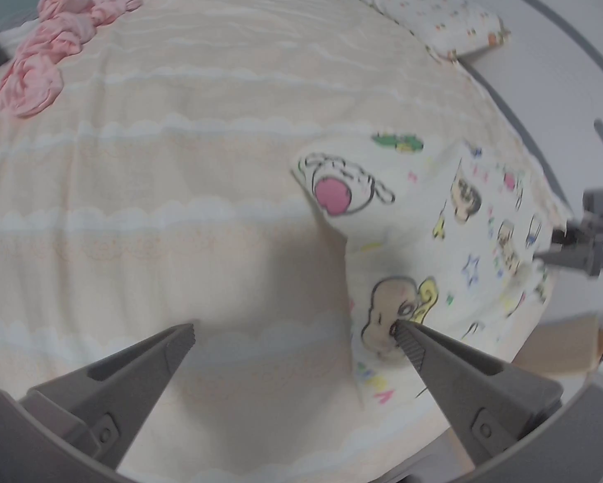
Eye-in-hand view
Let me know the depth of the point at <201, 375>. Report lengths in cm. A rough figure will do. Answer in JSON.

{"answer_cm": 9}

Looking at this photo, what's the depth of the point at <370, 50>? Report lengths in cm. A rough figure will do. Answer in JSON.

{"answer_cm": 29}

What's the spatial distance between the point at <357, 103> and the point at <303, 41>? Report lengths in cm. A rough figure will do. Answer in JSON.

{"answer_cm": 14}

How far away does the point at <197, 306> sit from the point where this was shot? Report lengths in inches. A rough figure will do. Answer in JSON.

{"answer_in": 4}

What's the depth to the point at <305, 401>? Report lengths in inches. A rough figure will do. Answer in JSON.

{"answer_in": 4}

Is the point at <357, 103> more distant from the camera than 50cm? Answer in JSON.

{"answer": false}

